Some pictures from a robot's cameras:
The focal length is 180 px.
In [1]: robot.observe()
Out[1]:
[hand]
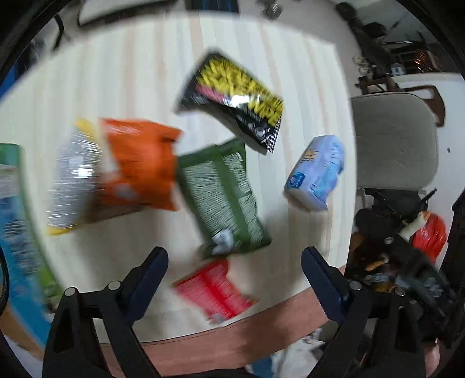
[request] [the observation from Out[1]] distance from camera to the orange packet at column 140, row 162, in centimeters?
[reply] ~12.6 cm.
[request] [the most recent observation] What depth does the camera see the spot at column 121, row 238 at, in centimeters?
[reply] ~16.6 cm.
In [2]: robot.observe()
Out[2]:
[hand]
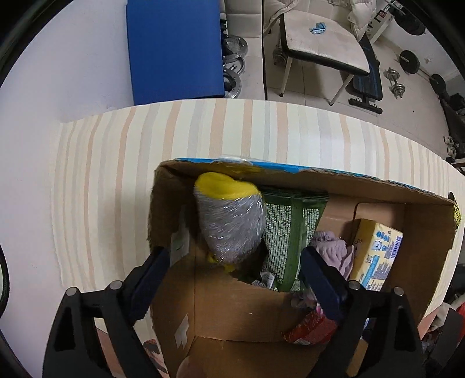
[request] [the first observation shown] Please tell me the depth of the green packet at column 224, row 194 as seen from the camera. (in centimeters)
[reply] ~16.6 cm.
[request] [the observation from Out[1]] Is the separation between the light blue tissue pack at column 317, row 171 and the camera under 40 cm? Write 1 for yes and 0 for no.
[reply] 1
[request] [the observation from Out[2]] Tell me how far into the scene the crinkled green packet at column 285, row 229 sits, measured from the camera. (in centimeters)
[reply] ~15.5 cm.
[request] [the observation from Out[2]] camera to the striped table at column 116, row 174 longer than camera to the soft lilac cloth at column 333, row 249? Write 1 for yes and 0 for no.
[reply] 1
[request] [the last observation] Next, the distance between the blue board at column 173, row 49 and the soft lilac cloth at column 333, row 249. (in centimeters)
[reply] ~60.3 cm.
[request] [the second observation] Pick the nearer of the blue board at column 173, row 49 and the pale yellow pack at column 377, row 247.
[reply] The pale yellow pack.
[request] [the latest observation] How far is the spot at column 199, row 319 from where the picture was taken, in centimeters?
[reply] ~20.8 cm.
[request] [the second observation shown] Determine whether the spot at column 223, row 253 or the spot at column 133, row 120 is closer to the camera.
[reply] The spot at column 223, row 253.
